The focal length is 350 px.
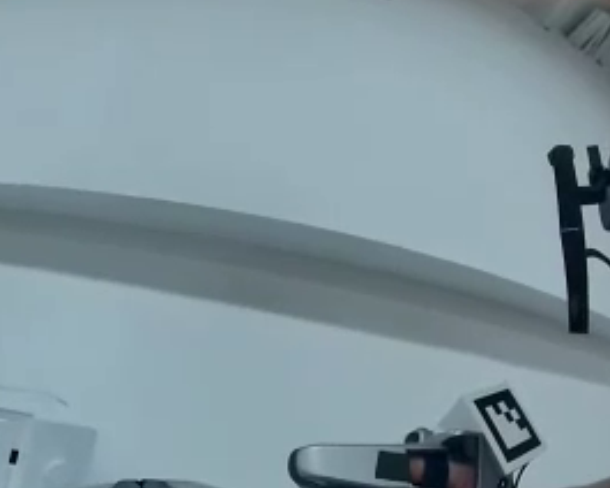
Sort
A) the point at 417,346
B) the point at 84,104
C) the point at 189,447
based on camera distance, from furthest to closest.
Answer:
the point at 417,346 > the point at 84,104 > the point at 189,447

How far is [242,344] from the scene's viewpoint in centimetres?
76.6

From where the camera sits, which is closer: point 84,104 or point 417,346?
point 84,104

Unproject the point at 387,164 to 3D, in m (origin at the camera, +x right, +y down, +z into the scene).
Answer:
(0.196, -0.184, 0.888)

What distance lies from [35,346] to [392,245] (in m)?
0.838

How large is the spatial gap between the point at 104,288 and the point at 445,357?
2.851 feet

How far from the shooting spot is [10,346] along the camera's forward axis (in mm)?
575

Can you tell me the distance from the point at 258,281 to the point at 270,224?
15.3 centimetres

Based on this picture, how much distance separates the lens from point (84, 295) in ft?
2.247

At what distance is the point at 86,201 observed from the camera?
2.218 feet

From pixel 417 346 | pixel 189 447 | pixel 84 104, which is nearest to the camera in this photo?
pixel 189 447

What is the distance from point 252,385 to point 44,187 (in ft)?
2.131

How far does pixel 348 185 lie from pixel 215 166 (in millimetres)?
293

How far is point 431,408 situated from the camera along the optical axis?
0.862 meters

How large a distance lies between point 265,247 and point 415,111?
0.552m

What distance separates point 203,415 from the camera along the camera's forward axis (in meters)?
0.677

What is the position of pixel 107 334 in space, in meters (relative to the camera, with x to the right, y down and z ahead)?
(-0.429, 0.199, 0.669)

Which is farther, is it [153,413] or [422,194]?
[422,194]

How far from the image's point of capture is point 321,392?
78.4cm

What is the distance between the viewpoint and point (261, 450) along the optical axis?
2.267 ft

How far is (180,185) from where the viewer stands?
27.64 inches

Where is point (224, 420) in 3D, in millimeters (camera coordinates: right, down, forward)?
(-151, 380, 688)
